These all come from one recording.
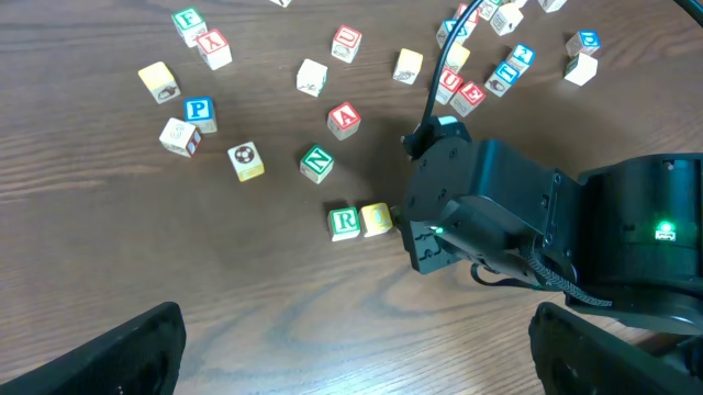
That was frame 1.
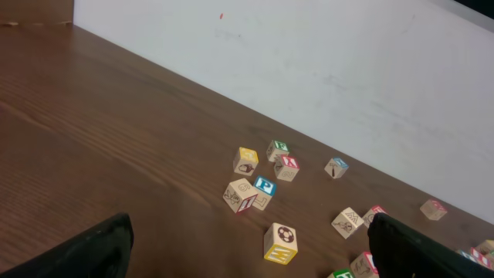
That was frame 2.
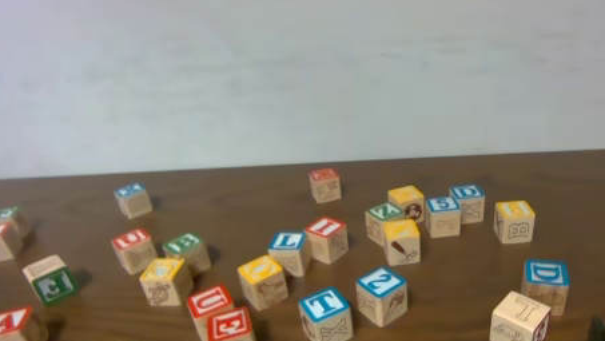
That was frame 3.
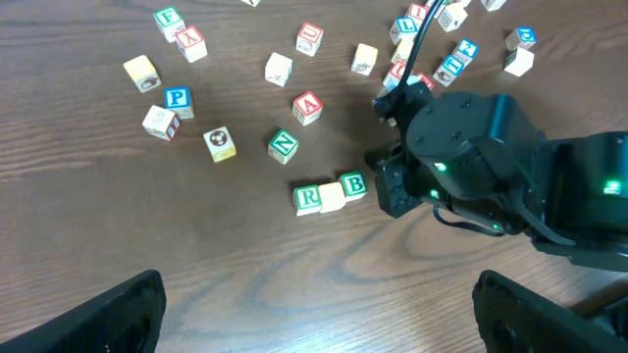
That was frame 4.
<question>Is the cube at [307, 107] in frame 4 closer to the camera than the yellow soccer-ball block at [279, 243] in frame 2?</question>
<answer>no</answer>
